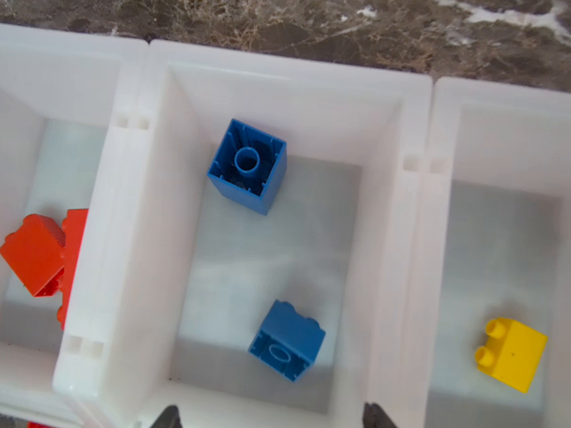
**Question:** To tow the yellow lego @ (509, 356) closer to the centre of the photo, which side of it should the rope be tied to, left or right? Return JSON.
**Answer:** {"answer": "left"}

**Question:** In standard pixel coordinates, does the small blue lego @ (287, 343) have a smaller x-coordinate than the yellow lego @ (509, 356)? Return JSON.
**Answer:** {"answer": "yes"}

